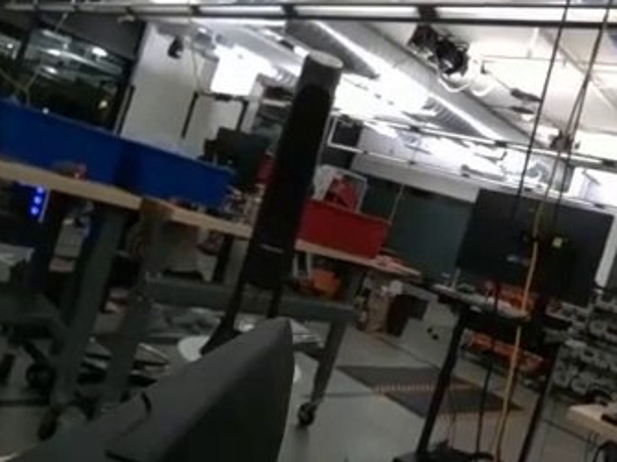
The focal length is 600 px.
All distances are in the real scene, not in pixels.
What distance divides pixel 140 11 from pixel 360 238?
330.6 centimetres

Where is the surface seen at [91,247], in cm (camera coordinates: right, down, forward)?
(-90.3, 7.2, 270.3)

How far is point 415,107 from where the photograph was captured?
5.397 meters

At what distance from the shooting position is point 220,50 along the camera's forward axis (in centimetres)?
543.1

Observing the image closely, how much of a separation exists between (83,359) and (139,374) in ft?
1.061

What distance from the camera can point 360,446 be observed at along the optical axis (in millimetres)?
3143

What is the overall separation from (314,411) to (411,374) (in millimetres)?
1576

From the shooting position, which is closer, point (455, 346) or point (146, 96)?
point (455, 346)

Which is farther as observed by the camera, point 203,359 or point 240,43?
point 240,43

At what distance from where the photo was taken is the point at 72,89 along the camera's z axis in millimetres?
5420

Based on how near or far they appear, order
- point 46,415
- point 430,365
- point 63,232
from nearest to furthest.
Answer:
1. point 46,415
2. point 63,232
3. point 430,365

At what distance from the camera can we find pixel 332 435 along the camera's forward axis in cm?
319.9

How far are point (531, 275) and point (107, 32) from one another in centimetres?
445.2

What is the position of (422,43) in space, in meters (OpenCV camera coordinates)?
(0.970, -1.583, 4.982)

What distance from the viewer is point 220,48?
5.434 meters

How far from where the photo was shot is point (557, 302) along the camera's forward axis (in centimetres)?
247.3

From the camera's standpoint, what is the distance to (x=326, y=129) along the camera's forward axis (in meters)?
1.849

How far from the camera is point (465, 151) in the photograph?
17.572ft

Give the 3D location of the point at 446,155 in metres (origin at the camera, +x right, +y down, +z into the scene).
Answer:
(1.273, -0.692, 5.385)

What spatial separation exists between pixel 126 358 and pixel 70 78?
138.92 inches

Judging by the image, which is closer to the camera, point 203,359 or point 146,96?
point 203,359

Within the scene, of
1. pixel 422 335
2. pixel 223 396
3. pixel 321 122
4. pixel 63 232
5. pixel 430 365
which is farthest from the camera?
pixel 422 335

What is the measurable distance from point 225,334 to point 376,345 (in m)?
3.566
